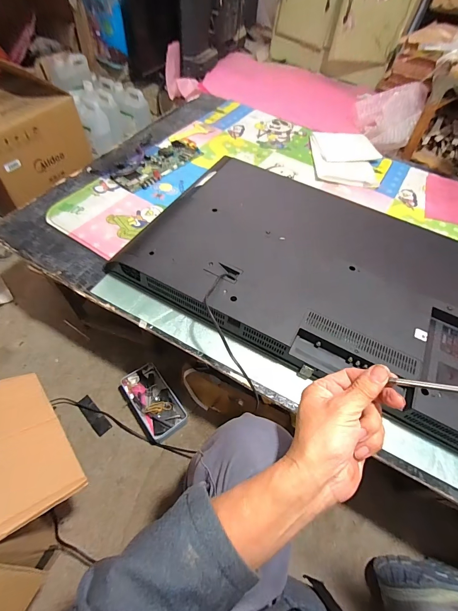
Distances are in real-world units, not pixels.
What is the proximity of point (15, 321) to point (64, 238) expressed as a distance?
0.39 meters

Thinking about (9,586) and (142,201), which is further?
(142,201)

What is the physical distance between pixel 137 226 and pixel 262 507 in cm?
66.2

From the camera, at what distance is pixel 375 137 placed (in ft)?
3.27

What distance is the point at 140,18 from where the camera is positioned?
1136mm

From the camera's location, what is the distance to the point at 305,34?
1467 millimetres

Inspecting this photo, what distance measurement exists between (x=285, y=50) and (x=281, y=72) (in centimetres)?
13.4

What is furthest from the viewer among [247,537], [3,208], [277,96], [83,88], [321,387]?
[277,96]

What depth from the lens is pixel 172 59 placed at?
1.17 m

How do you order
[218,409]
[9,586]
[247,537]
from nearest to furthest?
[247,537], [9,586], [218,409]

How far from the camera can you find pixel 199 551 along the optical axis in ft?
0.84

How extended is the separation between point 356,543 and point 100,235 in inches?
35.82

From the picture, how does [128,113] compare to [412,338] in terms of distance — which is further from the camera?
[128,113]

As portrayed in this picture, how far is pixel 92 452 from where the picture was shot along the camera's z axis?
0.71 metres

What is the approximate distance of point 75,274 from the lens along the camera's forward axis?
65.8 cm

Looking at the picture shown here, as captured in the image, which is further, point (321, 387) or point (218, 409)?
point (218, 409)

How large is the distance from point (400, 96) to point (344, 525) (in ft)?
4.64

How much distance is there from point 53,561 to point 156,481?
0.23 metres

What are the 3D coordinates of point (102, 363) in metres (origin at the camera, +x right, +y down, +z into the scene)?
(-0.358, 0.164, 0.842)

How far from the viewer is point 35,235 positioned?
710 mm

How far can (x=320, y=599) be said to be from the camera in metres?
0.38

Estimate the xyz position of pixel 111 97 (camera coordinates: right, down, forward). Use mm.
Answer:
(-499, -887, 1266)

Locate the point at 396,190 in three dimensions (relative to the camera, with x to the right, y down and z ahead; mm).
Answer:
(503, -344, 890)
